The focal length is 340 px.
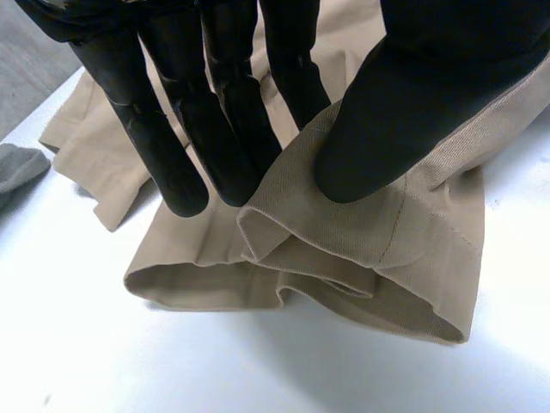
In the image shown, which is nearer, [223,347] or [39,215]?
[223,347]

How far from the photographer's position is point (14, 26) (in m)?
0.591

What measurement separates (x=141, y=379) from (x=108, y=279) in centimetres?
8.8

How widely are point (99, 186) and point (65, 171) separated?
0.136ft

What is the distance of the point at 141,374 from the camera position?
19.4 centimetres

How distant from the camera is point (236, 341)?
18.8cm

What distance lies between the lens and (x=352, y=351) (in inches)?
6.66

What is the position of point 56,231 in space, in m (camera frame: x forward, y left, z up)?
(0.314, 0.206, -0.021)

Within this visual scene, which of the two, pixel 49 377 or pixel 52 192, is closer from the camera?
pixel 49 377

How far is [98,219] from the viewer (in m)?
0.297

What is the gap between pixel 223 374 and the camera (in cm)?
17.5

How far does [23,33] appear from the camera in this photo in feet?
1.976

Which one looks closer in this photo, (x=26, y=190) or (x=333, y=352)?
(x=333, y=352)

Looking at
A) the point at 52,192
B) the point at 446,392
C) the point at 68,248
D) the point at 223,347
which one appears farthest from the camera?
the point at 52,192

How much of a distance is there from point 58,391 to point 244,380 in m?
0.129

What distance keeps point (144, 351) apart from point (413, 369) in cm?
15.1

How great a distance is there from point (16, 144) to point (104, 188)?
1.250 feet

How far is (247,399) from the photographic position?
165 mm

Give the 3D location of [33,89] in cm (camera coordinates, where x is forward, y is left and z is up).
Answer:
(63.1, 45.8, 22.7)

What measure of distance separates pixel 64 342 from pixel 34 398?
0.112ft

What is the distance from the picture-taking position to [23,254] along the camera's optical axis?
31.3cm

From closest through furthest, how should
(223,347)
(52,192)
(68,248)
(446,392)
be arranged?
1. (446,392)
2. (223,347)
3. (68,248)
4. (52,192)

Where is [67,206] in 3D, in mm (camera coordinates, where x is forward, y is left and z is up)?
(332, 206, 3)
